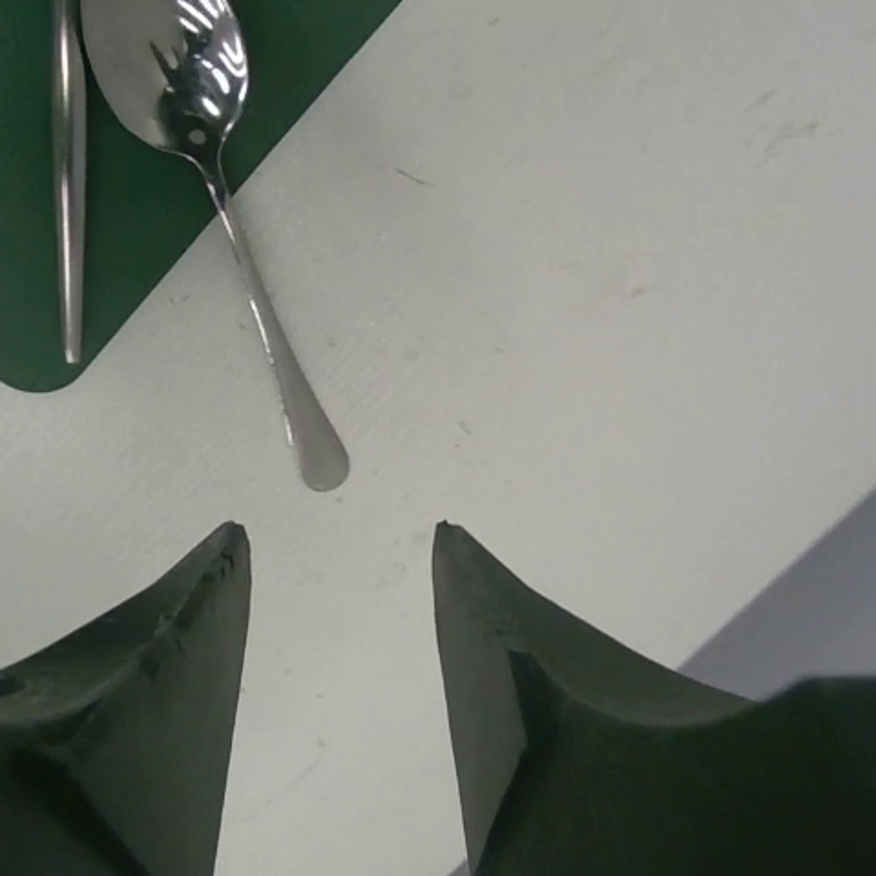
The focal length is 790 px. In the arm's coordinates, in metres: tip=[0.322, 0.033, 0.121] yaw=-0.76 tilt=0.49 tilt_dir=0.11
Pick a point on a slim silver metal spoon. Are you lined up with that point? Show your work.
Slim silver metal spoon: at (70, 81)
Spot straight below the gripper: (227, 338)
Error right in the image ~ -0.034 m
Error up in the image ~ 0.074 m
Image right, in the arm's axes = (cos(yaw), sin(yaw)) = (cos(-0.76), sin(-0.76)) = (0.725, -0.689)
Image up, in the arm's axes = (-sin(yaw), cos(yaw)) = (0.689, 0.725)
Move = error right * image right + error up * image up = -0.034 * (0.725, -0.689) + 0.074 * (0.689, 0.725) = (0.026, 0.077) m
Goal = tip + move = (0.322, 0.033) + (0.026, 0.077) = (0.348, 0.110) m
Length of the move = sqrt(0.026**2 + 0.077**2) = 0.081 m
Lined up (within 0.02 m)? 0.081 >= 0.02, so no
